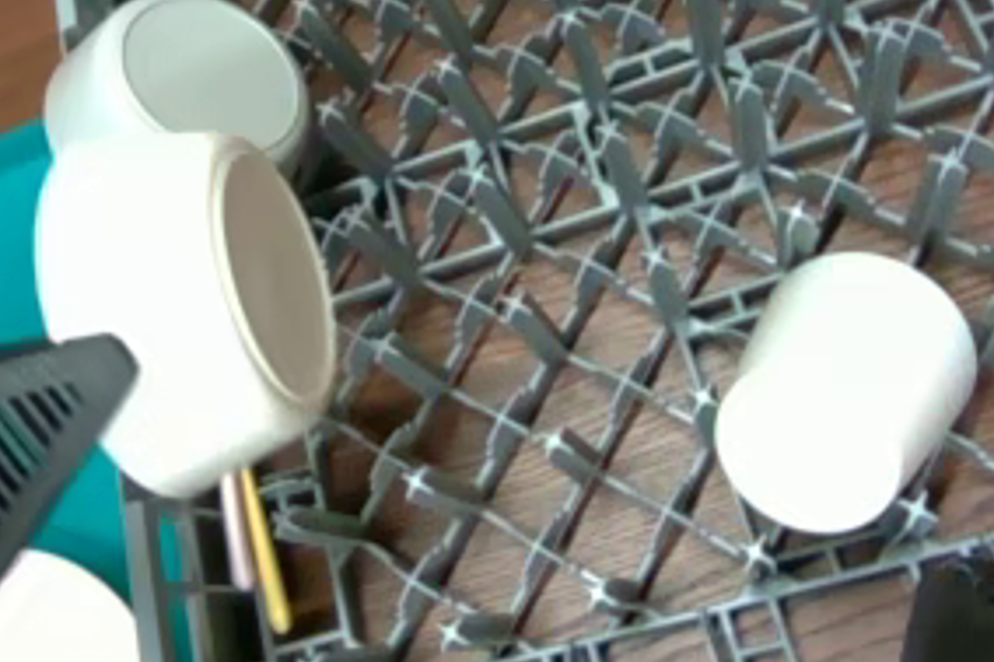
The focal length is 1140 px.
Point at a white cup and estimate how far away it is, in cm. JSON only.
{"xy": [855, 376], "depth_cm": 34.7}
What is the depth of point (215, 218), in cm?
32.0
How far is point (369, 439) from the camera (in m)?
0.50
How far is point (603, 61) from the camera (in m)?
0.53
